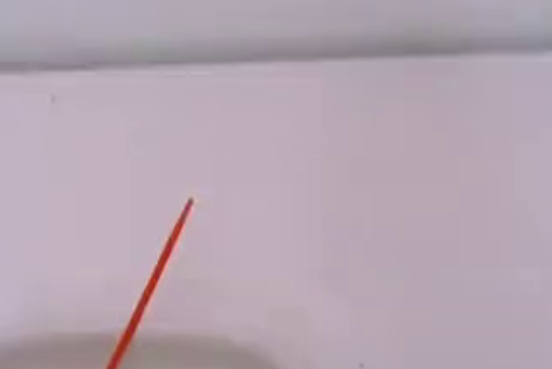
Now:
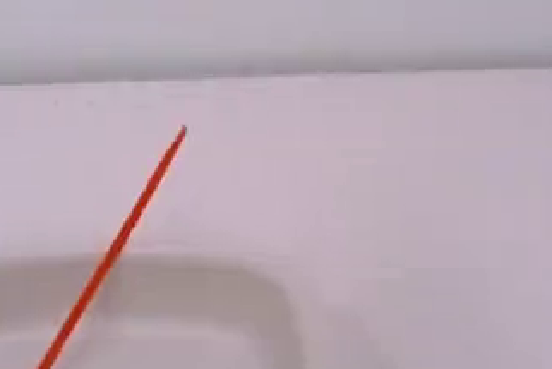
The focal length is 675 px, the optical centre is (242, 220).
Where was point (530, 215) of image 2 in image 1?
[523, 254]
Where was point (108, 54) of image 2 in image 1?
[107, 39]
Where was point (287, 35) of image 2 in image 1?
[292, 19]
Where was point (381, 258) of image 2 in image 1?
[379, 306]
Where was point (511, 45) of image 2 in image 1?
[524, 27]
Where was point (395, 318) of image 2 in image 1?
out of view
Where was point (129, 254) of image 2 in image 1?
[146, 329]
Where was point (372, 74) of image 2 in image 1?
[379, 61]
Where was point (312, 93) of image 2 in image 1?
[317, 89]
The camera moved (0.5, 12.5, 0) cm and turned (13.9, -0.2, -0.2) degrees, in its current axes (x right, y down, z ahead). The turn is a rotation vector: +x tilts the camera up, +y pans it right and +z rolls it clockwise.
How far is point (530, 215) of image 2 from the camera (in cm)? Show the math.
In image 1: (523, 254)
Lens distortion: small
Corrected for the turn = (523, 254) rotated by (-13.9, 0.2, 0.2) degrees = (538, 425)
Shift in y = 425 - 215 = 210 px
Pixels from centre = 425 - 220 = 205 px
Depth = (focal length * move down - pixels from centre * move ahead) / shift = (675 * 12.5 - 205 * 0) / 210 = (8437.5 - 0) / 210 = 8437.5 / 210 = 40.2 cm
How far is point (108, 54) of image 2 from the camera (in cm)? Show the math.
In image 1: (107, 39)
Lens distortion: small
Corrected for the turn = (107, 39) rotated by (-13.9, 0.2, 0.2) degrees = (114, 207)
Shift in y = 207 - 54 = 153 px
Pixels from centre = 207 - 220 = -13 px
Depth = (focal length * move down - pixels from centre * move ahead) / shift = (675 * 12.5 - (-13) * 0) / 153 = (8437.5 - 0) / 153 = 8437.5 / 153 = 55.1 cm
